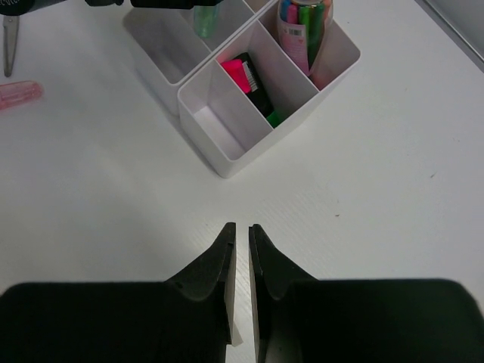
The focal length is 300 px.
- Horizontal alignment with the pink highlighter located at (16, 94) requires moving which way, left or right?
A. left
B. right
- A.
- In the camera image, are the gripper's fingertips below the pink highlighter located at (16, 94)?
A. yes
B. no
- A.
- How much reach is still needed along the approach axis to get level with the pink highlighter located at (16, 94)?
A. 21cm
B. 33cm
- A.
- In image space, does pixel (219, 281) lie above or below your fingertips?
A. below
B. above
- A.
